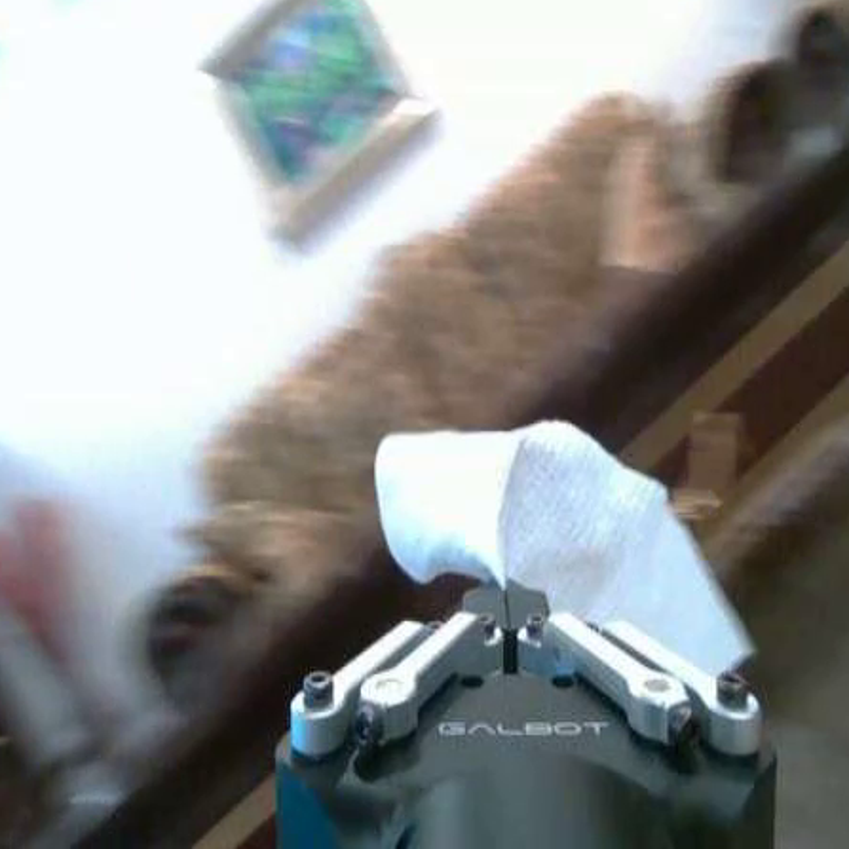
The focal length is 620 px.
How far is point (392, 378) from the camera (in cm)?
225.4
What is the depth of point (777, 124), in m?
1.771
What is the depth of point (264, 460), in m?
2.343
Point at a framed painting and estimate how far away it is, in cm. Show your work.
Location: (320, 99)
Edges: (242, 139), (392, 52)
Apparent size = √((392 − 242)² + (139 − 52)²) = 173 px
True size ≈ 70.0 cm
Distance = focal length × true size ÷ apparent size = 620 × 70.0 ÷ 173 = 250.9 cm
